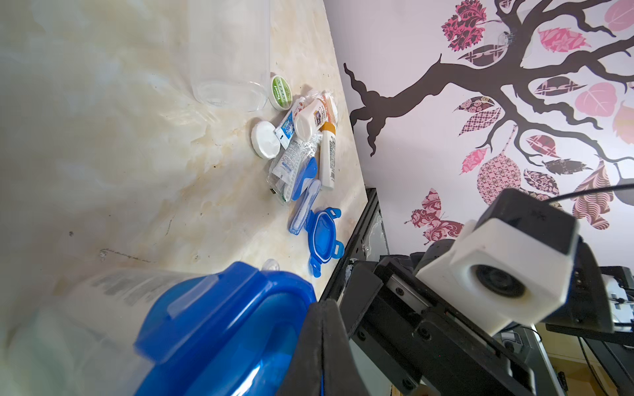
left/right shift for the loose lid - right 0.6 centimetres
fingers to the toothpaste tube forward along the tool axis - 25.3 centimetres
jaw tip to the green tub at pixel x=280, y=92 distance - 30.0 centimetres
the blue toothbrush L-R distance from jaws - left 2.3 centimetres
